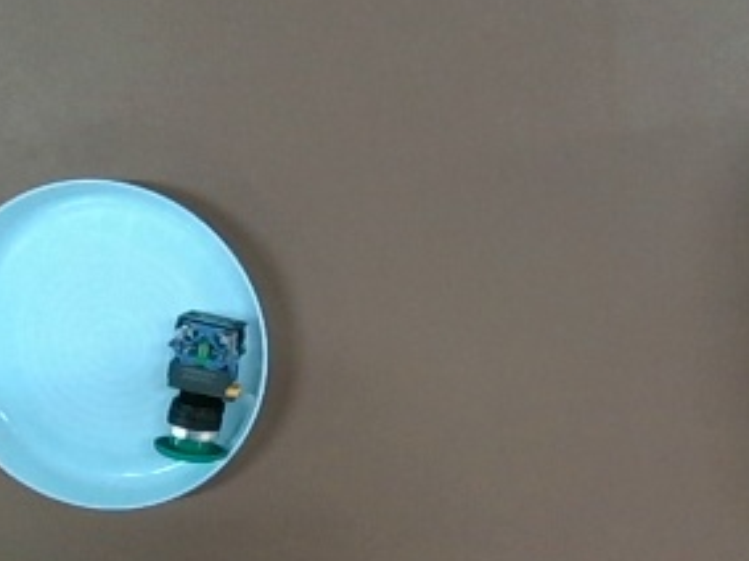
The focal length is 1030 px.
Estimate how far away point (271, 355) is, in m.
0.574
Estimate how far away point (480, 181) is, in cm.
55.1
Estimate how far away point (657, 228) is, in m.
0.551
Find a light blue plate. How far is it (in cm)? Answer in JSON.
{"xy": [64, 292], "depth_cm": 57.2}
